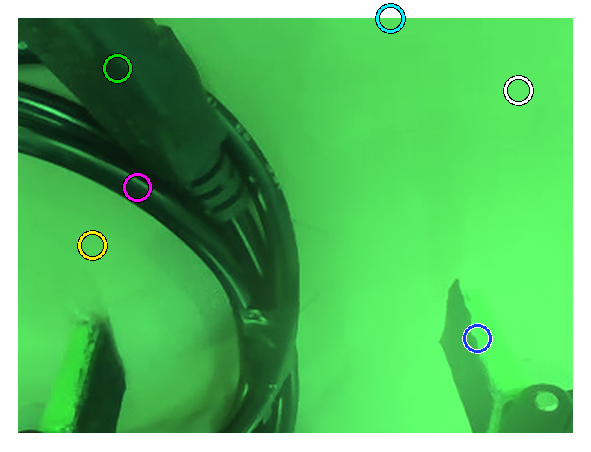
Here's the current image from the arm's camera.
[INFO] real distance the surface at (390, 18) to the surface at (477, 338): 7.1 centimeters
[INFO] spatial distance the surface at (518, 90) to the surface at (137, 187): 9.2 centimeters
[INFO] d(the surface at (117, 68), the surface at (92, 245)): 5.7 centimeters
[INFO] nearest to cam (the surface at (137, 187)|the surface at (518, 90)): the surface at (137, 187)
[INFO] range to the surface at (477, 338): 12.3 centimeters
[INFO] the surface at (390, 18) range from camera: 12.6 centimeters
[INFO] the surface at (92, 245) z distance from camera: 13.6 centimeters
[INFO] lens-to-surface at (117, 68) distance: 9.2 centimeters
